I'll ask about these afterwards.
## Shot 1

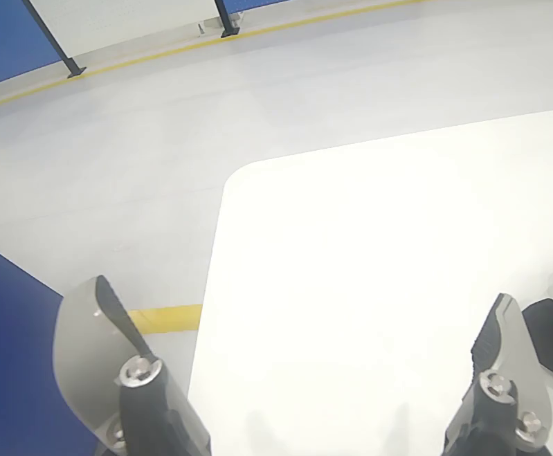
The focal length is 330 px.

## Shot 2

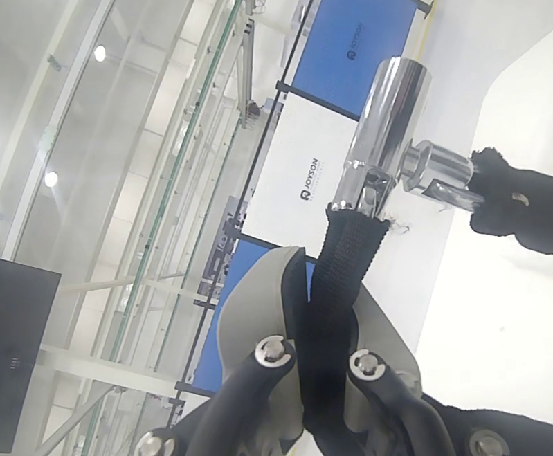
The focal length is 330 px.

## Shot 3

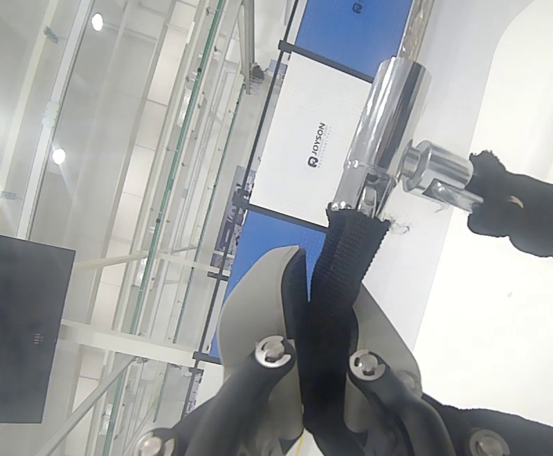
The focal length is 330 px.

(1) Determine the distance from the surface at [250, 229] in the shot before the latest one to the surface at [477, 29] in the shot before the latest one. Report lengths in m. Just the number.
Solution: 2.27
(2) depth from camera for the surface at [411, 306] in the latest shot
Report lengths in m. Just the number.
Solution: 1.74
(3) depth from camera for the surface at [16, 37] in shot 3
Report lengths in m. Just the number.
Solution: 3.98
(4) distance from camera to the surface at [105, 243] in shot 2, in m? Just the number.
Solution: 5.72
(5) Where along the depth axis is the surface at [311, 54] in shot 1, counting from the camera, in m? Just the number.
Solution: 2.28
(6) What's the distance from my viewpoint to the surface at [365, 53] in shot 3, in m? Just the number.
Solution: 2.82
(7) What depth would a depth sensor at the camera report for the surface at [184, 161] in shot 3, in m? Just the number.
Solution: 6.38
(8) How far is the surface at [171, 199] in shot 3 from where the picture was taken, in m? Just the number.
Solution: 6.19
